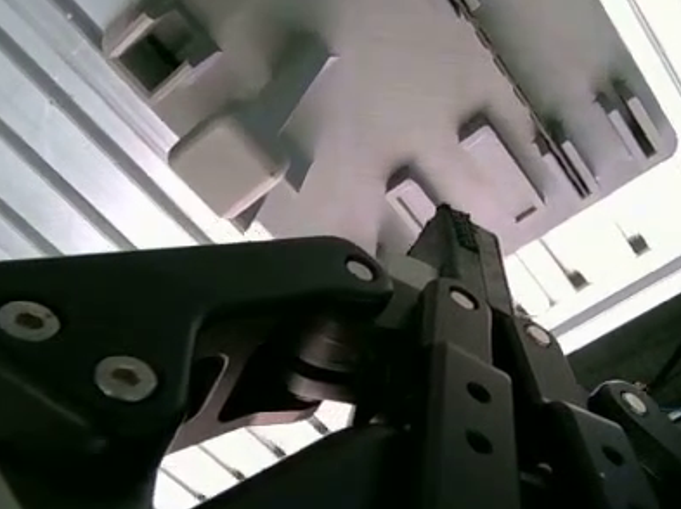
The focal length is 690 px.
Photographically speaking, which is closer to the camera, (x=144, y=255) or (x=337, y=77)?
(x=144, y=255)

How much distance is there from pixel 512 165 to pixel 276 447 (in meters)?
0.265

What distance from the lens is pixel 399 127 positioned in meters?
0.353

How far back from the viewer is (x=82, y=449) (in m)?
0.072

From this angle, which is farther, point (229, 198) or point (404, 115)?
point (404, 115)

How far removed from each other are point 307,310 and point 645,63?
0.287 metres

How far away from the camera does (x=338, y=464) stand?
0.266ft

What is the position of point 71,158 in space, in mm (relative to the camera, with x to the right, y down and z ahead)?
(-145, -52, 392)

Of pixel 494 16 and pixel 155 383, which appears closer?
pixel 155 383

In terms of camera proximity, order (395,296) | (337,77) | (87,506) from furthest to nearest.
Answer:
1. (337,77)
2. (395,296)
3. (87,506)

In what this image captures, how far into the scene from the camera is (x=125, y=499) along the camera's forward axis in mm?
78

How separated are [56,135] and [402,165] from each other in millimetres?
186

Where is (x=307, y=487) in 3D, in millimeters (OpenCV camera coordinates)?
(-4, 26, 76)

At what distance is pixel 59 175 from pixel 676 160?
0.334m

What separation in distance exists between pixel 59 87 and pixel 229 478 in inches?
11.37

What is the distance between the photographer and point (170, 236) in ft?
1.338

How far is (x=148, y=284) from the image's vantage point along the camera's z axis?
3.68 inches

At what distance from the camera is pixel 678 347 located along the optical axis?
1.285 m

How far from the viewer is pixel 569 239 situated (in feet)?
1.240

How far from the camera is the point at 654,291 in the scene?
0.384 metres

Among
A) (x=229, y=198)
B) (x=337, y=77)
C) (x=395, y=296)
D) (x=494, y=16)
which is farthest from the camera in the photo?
(x=337, y=77)

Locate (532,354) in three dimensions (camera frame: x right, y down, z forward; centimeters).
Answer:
(3.4, 1.8, 11.9)

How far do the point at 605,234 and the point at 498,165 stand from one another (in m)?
0.081
